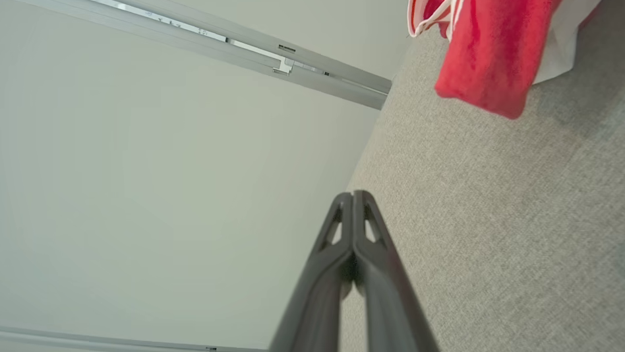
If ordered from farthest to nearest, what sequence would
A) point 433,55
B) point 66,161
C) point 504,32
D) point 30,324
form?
point 30,324
point 66,161
point 433,55
point 504,32

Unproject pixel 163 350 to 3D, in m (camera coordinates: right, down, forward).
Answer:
(-0.453, 0.530, 1.015)

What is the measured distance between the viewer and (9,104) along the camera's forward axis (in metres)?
0.651

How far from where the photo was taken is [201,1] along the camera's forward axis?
0.576 meters

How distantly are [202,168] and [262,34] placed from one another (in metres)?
0.315

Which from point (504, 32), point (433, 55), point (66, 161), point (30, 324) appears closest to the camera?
point (504, 32)

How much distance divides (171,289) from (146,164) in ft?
1.247

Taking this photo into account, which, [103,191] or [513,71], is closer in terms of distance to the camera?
[513,71]

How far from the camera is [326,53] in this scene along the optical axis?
63.3cm

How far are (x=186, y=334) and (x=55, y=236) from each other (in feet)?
1.489

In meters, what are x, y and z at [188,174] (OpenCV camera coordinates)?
(-0.274, -0.004, 0.743)

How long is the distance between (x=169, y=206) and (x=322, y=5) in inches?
21.71

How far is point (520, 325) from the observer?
0.142m

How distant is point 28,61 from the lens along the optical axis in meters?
0.615

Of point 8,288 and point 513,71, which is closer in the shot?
point 513,71

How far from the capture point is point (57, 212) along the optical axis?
77.2 centimetres

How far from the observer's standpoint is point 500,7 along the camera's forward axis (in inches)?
4.25

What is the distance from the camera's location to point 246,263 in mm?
886

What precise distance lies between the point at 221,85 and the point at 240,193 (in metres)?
0.251

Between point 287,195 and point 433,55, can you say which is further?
point 287,195

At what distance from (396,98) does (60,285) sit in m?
0.982

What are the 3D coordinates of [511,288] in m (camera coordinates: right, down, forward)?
(0.098, 0.056, 0.151)

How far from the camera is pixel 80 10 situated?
570 mm
